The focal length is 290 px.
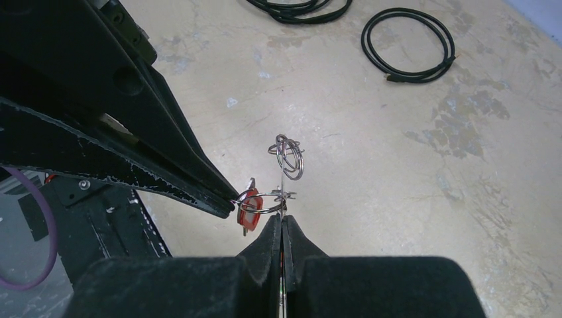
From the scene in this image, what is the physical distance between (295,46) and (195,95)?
183 millimetres

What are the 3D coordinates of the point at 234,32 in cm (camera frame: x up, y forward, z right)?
(22.0, 48.6, -8.7)

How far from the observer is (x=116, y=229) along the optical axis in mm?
371

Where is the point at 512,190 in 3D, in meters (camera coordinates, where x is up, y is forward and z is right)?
(-0.039, 0.401, 0.319)

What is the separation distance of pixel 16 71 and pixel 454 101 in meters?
0.507

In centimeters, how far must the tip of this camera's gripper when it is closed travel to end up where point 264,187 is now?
24.9

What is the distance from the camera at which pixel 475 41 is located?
19.30 inches

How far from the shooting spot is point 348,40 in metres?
0.485

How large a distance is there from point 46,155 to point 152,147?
31mm

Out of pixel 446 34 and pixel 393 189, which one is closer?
pixel 393 189

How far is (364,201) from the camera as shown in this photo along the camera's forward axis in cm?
39.2

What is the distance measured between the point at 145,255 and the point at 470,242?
42.2cm

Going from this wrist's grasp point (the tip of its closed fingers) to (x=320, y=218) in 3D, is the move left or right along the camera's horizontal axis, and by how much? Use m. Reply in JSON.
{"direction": "right", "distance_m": 0.047}

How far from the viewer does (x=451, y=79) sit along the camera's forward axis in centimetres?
46.2

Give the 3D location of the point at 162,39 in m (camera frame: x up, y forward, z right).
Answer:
(0.207, 0.479, -0.207)

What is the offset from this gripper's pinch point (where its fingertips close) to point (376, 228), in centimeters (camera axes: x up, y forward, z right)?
(-6.0, 23.1, 12.0)

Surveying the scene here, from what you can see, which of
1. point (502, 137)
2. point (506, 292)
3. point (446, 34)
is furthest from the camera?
point (446, 34)

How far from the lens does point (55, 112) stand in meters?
0.081

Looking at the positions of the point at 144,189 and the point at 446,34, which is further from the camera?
the point at 446,34

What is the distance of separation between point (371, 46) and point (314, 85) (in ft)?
0.404

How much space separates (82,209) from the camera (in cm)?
37.6

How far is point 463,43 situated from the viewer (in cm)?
48.8

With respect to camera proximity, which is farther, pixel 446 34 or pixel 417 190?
pixel 446 34

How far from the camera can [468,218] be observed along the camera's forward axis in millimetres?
386

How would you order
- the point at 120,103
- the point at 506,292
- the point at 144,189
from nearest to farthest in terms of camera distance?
1. the point at 120,103
2. the point at 144,189
3. the point at 506,292

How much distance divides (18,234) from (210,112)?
0.954 feet

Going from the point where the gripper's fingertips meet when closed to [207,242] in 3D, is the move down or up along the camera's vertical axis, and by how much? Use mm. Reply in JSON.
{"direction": "down", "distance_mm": 76}
